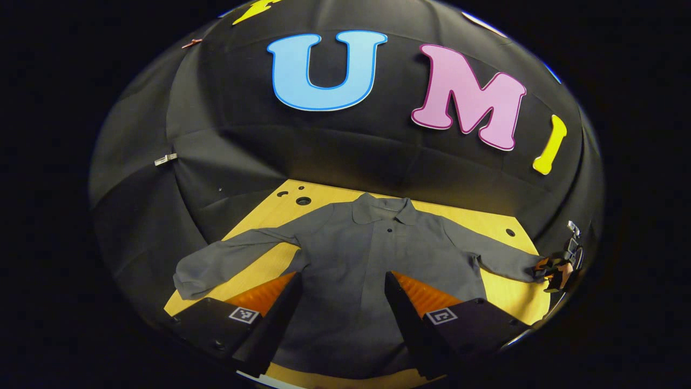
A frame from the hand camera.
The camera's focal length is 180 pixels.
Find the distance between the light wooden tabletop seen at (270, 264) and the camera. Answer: 36.2 cm
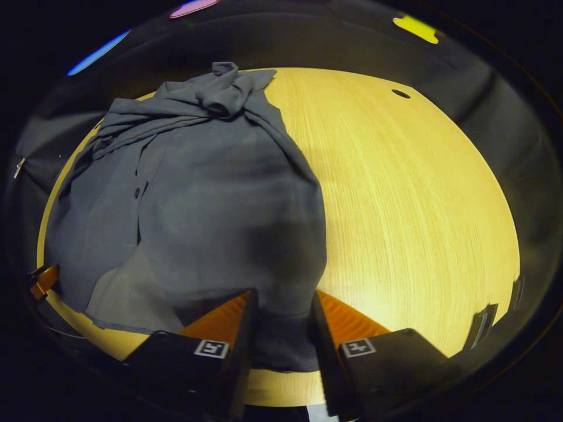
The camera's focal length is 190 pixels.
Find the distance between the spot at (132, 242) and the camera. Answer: 15.2 cm
